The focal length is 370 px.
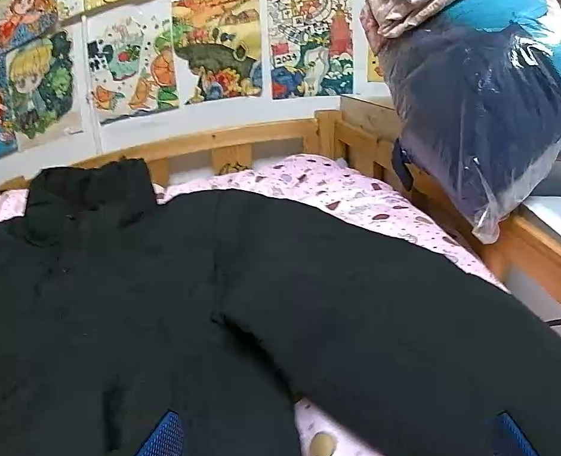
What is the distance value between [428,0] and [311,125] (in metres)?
0.724

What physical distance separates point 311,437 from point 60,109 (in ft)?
3.856

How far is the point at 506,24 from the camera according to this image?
1.135 ft

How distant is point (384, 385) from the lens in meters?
0.192

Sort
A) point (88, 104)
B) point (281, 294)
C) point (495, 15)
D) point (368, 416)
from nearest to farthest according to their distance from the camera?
point (368, 416) < point (281, 294) < point (495, 15) < point (88, 104)

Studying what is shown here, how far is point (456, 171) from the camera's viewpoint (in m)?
0.415

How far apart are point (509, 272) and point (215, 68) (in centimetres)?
98.3

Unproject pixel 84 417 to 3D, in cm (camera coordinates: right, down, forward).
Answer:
(-14.1, 11.8, 20.4)

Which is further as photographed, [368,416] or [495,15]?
[495,15]

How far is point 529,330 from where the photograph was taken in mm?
199

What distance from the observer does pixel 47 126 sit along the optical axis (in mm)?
975

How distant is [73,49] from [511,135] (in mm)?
1143

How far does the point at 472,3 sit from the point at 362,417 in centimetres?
48.8

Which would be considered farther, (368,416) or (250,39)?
(250,39)

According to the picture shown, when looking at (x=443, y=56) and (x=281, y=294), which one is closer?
(x=281, y=294)

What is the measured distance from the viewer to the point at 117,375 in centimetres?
24.7

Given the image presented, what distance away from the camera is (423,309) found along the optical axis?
0.752 feet

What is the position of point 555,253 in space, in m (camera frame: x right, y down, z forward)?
(0.318, 0.014, 0.347)

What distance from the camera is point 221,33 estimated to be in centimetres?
102.0

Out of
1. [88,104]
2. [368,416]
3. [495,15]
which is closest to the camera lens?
[368,416]

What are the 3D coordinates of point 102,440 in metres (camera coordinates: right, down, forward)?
(-0.118, 0.122, 0.185)

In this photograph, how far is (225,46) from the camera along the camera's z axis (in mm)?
1038

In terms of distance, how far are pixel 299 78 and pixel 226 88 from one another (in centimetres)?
23.3
